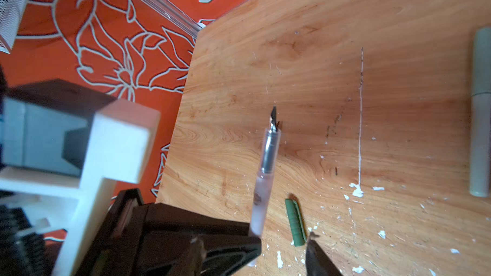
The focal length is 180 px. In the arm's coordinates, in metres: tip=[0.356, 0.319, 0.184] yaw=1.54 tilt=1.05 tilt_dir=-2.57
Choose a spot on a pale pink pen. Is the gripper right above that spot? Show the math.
Pale pink pen: at (255, 229)
Spot straight below the gripper: (353, 228)
Offset right in the picture ≈ -0.026 m
Offset up in the picture ≈ 0.005 m
Picture right, in the arm's axes = (cos(yaw), sin(yaw)) = (cos(1.54), sin(1.54)) = (0.031, 1.000)
Picture up, in the arm's axes = (-sin(yaw), cos(yaw)) = (-1.000, 0.031)
Move = offset right · picture right + offset up · picture up = -0.026 · (0.031, 1.000) + 0.005 · (-1.000, 0.031) = (-0.006, -0.026) m
Target = tip + move = (0.356, 0.319) + (-0.006, -0.026) = (0.350, 0.293) m
Length of the move = √((-0.006)² + (-0.026)²) = 0.027 m
Lined up (within 0.02 m)? 0.027 ≥ 0.02, so no
